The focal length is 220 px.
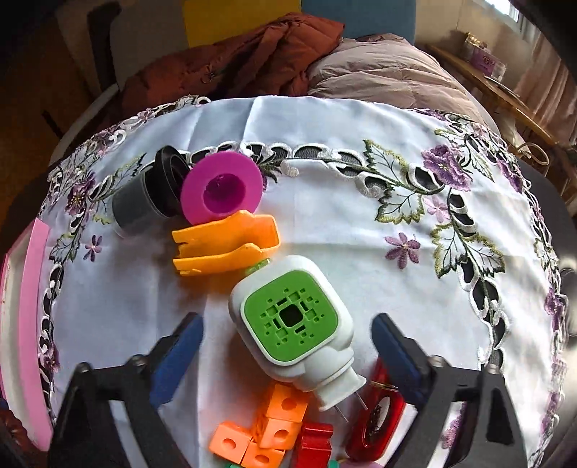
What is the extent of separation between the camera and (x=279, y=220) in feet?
0.513

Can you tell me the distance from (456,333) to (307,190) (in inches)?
6.22

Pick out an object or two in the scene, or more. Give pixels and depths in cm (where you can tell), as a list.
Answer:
- grey cup (144, 201): 12.2 cm
- magenta spool (222, 187): 14.0 cm
- red block (314, 446)
- orange clip (227, 248): 12.6 cm
- red cylinder (374, 425): 8.4 cm

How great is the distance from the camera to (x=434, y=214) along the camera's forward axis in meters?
0.154

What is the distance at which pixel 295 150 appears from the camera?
0.601 ft

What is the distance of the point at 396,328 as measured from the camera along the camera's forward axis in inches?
3.53

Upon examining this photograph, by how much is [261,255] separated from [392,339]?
82 mm

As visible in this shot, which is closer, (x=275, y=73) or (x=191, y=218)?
(x=191, y=218)

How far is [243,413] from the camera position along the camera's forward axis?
10.5 centimetres

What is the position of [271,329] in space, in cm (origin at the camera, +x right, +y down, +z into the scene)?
(-0.7, 3.3, 9.1)

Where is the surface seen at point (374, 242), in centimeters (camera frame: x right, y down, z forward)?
(6.1, -0.7, 14.6)

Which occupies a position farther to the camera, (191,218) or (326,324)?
(191,218)

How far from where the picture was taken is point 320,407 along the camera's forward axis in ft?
0.282

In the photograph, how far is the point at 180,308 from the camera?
0.436 ft

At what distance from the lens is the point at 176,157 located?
131 mm

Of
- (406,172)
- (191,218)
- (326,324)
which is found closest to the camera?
(326,324)

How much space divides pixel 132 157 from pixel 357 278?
0.268m

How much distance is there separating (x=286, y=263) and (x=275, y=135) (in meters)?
0.147
